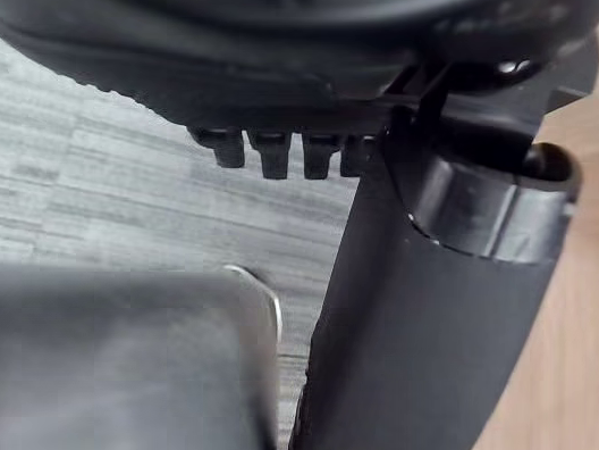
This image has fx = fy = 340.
Input: Work out which of the surface at <75, 378> and the surface at <142, 301> is closer to the camera.
a) the surface at <142, 301>
b) the surface at <75, 378>
Output: b
Input: How far away from the viewer does the surface at <35, 408> sit?
a) 6.5 centimeters
b) 0.6 centimeters
c) 1.4 centimeters
d) 3.0 centimeters
Output: a
Input: Which of the surface at <43, 242> or the surface at <8, 378> is the shorter distance from the camera?
a) the surface at <43, 242>
b) the surface at <8, 378>
Output: b
Input: From where this photo was taken, how far away is the surface at <26, 118>?
a) 49.4 centimeters
b) 29.8 centimeters
Output: a
Input: Could you tell me how far apart the surface at <35, 408> and the surface at <75, 378> really are?
Output: 0.9 centimeters.
Input: Say the depth of the surface at <306, 421>.
a) 12.7 centimeters
b) 6.4 centimeters
Output: b
